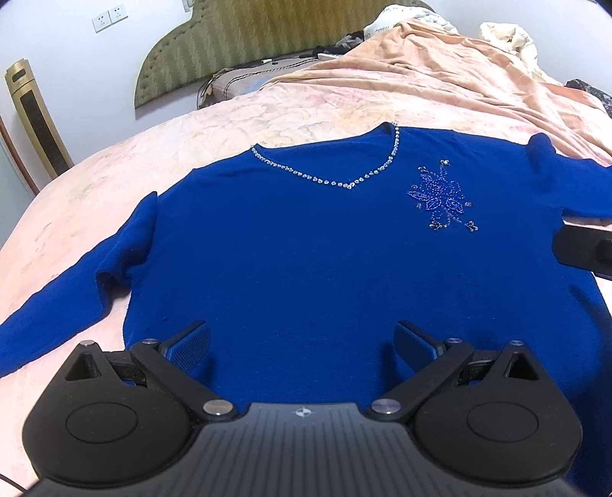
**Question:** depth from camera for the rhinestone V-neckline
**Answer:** 287 millimeters.

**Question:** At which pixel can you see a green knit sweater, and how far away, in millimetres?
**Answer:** I can't answer that: there isn't a green knit sweater in the photo.

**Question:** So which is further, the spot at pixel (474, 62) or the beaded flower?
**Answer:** The spot at pixel (474, 62).

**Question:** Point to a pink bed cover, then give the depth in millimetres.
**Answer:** (152, 161), 442 millimeters

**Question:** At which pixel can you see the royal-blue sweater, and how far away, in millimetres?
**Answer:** (306, 249), 233 millimeters

